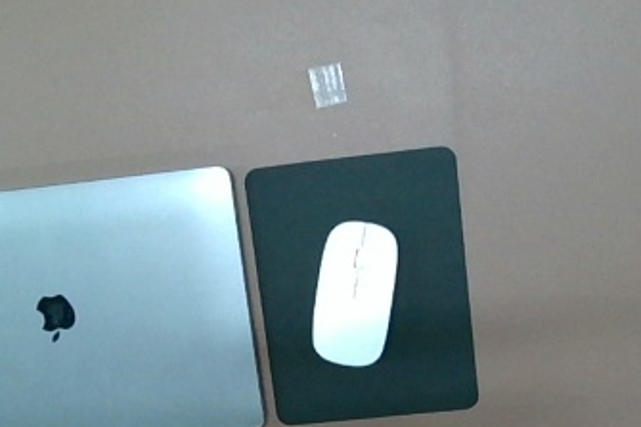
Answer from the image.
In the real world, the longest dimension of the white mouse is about 11.2 centimeters.
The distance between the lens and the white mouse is 57.8 centimeters.
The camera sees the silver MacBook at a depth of 59.0 centimeters.
